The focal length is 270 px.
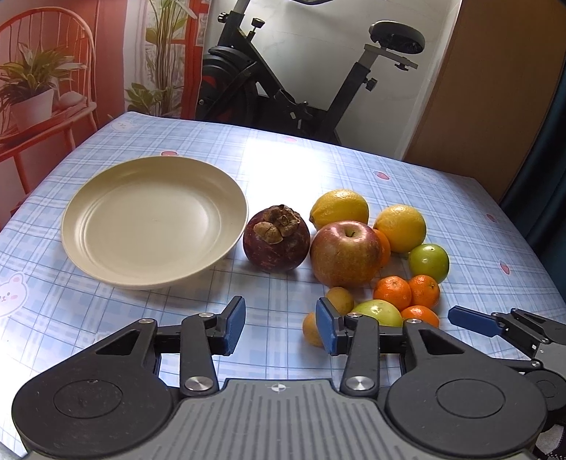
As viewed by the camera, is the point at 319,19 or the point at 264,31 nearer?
the point at 319,19

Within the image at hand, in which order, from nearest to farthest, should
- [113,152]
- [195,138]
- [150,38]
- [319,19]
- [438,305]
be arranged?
1. [438,305]
2. [113,152]
3. [195,138]
4. [150,38]
5. [319,19]

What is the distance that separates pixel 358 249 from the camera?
21.1cm

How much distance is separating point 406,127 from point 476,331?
45.62 inches

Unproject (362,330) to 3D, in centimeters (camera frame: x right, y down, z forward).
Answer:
(2.8, 3.5, 8.9)

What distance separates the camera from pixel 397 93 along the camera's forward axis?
105.2 cm

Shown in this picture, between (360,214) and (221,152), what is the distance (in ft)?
0.77

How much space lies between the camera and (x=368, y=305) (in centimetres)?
19.8

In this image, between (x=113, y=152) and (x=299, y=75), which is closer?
(x=113, y=152)

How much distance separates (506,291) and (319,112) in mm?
904

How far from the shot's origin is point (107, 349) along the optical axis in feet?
0.23

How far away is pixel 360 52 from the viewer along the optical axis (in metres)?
1.01

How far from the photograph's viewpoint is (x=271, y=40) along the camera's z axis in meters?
1.12

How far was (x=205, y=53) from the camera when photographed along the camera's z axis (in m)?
1.00

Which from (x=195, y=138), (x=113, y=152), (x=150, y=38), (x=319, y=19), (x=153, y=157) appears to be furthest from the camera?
(x=319, y=19)

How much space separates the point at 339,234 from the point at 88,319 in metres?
0.22

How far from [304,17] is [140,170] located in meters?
1.19

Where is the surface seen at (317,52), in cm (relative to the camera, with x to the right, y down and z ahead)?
(16.4, -83.6, 108.7)

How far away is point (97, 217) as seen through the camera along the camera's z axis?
0.23 meters

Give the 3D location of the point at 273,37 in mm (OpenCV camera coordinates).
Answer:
(-43, -951, 1109)

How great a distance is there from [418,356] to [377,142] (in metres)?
1.32

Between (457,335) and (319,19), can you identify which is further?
(319,19)

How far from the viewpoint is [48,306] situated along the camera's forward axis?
0.17 m
